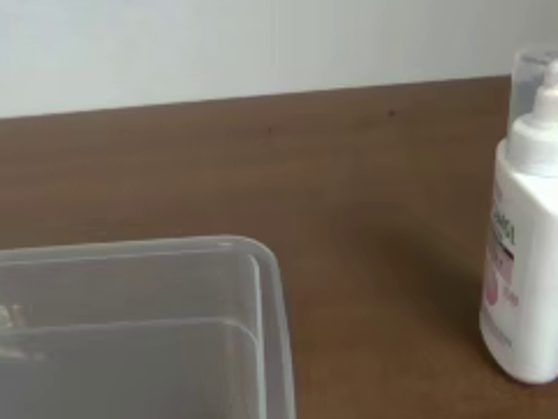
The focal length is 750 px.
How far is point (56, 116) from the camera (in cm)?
62.5
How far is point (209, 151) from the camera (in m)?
0.546
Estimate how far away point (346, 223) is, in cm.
44.8
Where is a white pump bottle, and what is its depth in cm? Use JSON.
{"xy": [545, 184], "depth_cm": 28.1}
